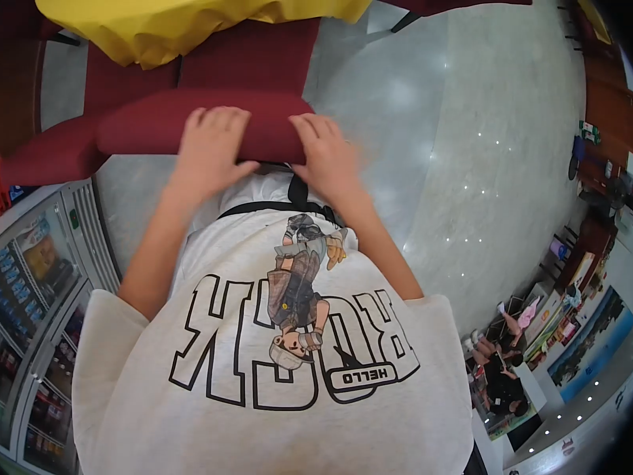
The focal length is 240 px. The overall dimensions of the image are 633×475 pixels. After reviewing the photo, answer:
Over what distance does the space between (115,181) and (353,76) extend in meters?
1.58

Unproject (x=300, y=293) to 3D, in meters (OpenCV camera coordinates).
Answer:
(-0.014, 0.053, 0.227)

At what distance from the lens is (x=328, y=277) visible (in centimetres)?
26.4

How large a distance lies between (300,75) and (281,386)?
86.9cm

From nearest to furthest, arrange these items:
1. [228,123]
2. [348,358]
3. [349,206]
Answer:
[348,358] < [228,123] < [349,206]

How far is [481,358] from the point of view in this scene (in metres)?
2.88

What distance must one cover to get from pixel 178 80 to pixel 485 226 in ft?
8.84

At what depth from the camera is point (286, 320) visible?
7.82 inches

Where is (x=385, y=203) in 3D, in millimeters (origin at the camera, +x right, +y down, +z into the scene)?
(475, -233, 1626)

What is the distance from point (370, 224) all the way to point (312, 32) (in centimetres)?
73.1

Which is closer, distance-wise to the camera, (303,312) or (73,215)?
(303,312)

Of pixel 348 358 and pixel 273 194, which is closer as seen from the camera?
pixel 348 358

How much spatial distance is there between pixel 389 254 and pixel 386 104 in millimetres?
1228

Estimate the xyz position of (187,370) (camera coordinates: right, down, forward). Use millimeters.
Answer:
(-86, 92, 132)

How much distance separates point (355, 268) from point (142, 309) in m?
0.29

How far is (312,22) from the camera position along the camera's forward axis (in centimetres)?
58.6

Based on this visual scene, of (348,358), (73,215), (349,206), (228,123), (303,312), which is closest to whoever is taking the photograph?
(348,358)

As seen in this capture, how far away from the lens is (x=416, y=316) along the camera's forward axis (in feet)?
0.91

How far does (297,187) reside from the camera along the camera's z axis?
0.38 meters

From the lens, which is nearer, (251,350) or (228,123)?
(251,350)

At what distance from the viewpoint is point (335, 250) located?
0.897 ft

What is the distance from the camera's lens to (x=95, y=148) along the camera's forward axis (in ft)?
0.90

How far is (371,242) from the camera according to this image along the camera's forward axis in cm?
35.4
